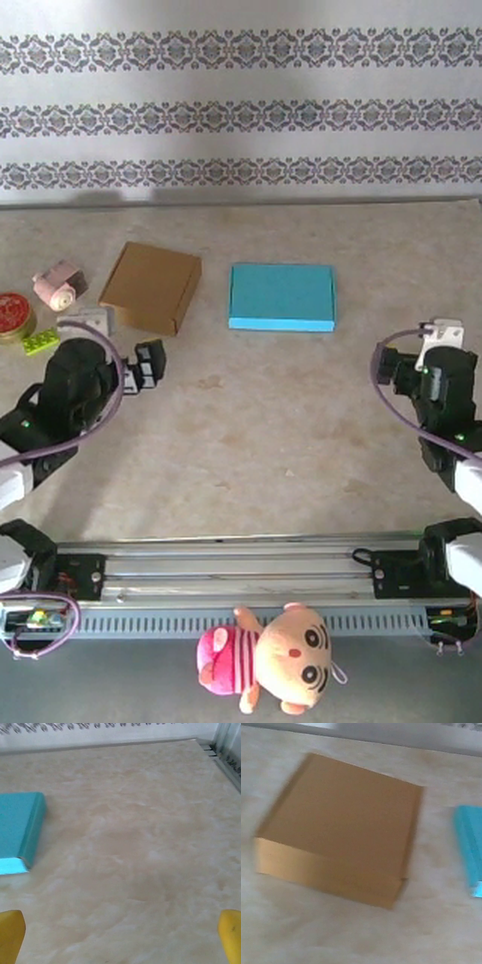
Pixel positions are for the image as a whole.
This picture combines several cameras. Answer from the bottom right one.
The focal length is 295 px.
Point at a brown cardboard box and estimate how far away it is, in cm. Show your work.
Position in the image: (341, 827)
Edges: (271, 808), (412, 850)
Apparent span = √((412 − 271)² + (850 − 808)²) = 147 px
Physical span ≈ 15.0 cm
Distance from the camera = focal length × physical span ÷ apparent span = 295 × 15.0 ÷ 147 = 30.1 cm
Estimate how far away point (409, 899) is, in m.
0.331
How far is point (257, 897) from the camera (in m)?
0.293
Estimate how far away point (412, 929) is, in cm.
31.0
